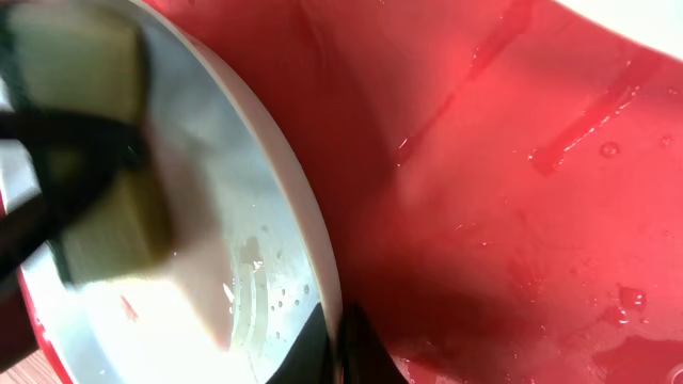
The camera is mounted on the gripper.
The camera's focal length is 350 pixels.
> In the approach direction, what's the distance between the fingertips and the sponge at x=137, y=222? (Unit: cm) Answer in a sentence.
The sponge at x=137, y=222 lies ahead of the gripper tips, along the gripper axis, by 2.7 cm.
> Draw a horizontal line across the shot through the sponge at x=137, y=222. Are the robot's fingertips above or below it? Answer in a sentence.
In the shot, the robot's fingertips are below the sponge at x=137, y=222.
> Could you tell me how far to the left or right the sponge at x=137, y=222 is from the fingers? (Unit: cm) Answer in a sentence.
The side-to-side move that centers the gripper on the sponge at x=137, y=222 is 6.7 cm to the left.
